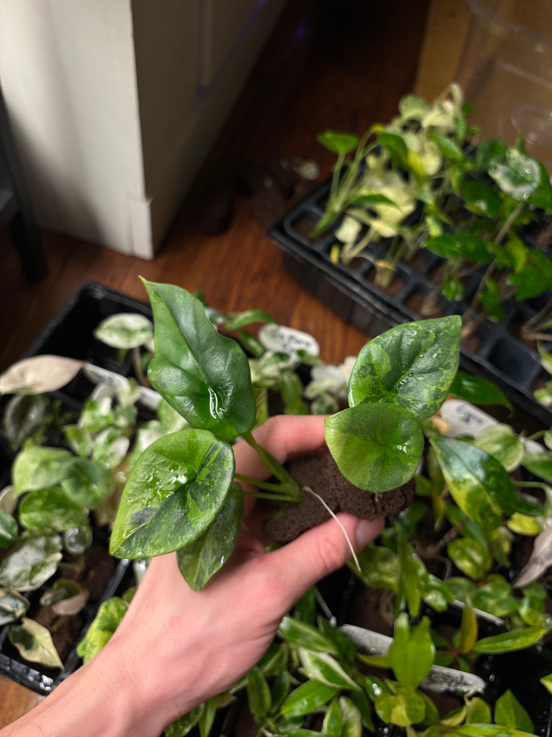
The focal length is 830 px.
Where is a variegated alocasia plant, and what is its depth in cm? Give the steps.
Location: (228, 411)
Edge pixels: (125, 488), (458, 358)
Apparent size = sqrt((458 - 125)^2 + (488 - 358)^2) = 357 px
Actual size ≈ 16.0 cm
Depth = focal length * actual size / apparent size = 830 * 16.0 / 357 = 37.2 cm
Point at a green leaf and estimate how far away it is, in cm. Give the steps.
Location: (199, 365)
Edge pixels: (150, 282), (237, 435)
Apparent size = sqrt((237 - 150)^2 + (435 - 282)^2) = 176 px
Actual size ≈ 8.0 cm
Depth = focal length * actual size / apparent size = 830 * 8.0 / 176 = 37.7 cm
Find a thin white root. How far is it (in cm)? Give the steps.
Location: (339, 523)
Edge pixels: (309, 486), (361, 572)
Apparent size = sqrt((361 - 309)^2 + (572 - 486)^2) = 100 px
Actual size ≈ 5.7 cm
Depth = focal length * actual size / apparent size = 830 * 5.7 / 100 = 47.3 cm
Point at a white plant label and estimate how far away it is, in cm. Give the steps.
Location: (287, 340)
Edge pixels: (258, 333), (319, 348)
Apparent size = sqrt((319 - 258)^2 + (348 - 333)^2) = 63 px
Actual size ≈ 4.7 cm
Depth = focal length * actual size / apparent size = 830 * 4.7 / 63 = 61.9 cm
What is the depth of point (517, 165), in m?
0.544
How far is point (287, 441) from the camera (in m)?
0.482
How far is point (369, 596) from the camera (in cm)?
55.7
